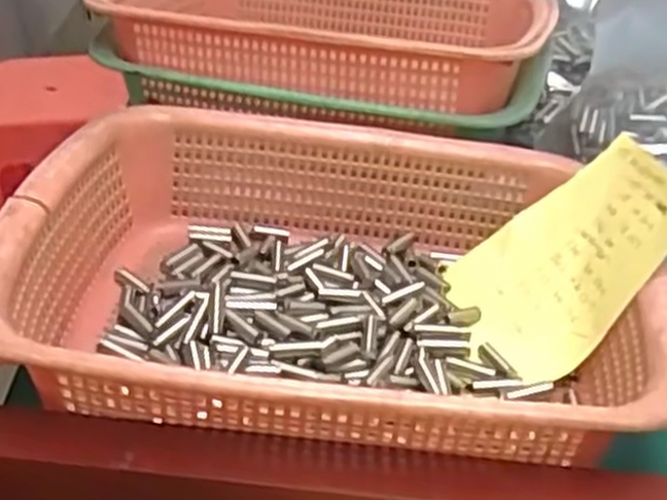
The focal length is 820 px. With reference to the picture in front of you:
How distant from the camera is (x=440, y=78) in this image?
48.1 cm

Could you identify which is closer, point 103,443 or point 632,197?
point 103,443

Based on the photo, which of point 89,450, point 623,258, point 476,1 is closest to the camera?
point 89,450

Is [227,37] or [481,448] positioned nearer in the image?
[481,448]

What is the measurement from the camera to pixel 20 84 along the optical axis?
1423mm

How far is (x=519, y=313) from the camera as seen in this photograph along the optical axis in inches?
17.00

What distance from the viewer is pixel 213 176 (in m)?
0.48

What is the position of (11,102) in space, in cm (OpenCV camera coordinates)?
(-54.5, -25.0, 137.3)

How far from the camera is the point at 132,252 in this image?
0.47m

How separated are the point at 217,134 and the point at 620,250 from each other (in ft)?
0.75

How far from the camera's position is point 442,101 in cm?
49.3

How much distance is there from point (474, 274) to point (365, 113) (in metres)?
0.12

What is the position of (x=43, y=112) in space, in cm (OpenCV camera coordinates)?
(-48.3, -22.9, 135.1)

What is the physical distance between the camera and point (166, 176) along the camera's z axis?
47.9cm

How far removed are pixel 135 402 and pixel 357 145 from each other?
0.703ft

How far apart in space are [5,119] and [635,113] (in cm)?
111.8

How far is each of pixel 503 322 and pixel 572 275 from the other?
0.04 metres

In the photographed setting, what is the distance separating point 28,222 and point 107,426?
101mm

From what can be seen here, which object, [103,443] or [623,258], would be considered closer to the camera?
[103,443]

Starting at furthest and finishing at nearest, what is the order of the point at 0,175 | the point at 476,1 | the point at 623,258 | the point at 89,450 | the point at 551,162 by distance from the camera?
the point at 0,175, the point at 476,1, the point at 551,162, the point at 623,258, the point at 89,450

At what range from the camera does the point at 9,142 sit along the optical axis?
133.7cm

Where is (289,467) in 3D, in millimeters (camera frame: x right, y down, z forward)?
(-17, 84, 317)

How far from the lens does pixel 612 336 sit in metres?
0.38
